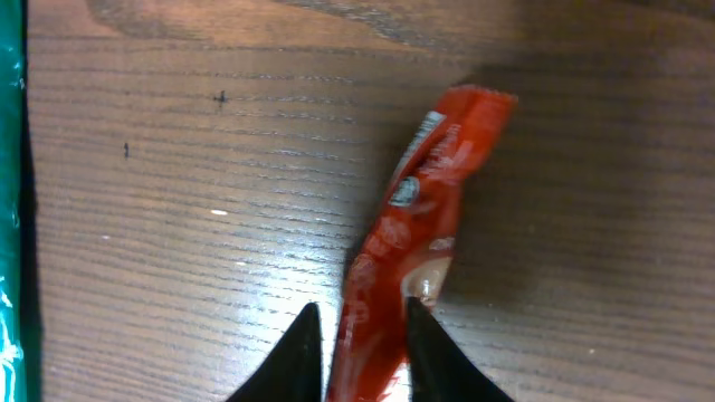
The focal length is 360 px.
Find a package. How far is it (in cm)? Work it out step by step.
Position in the image: (400, 264)
Endpoints: (372, 230), (450, 261)
Span in pixels = √((450 − 372)² + (261 − 230)²) = 84 px
Real span ≈ 2.3 cm
Depth = focal length × real span ÷ span in pixels = 360 × 2.3 ÷ 84 = 9.9 cm
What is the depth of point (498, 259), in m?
0.103
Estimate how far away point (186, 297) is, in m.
0.121
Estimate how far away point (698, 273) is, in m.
0.094
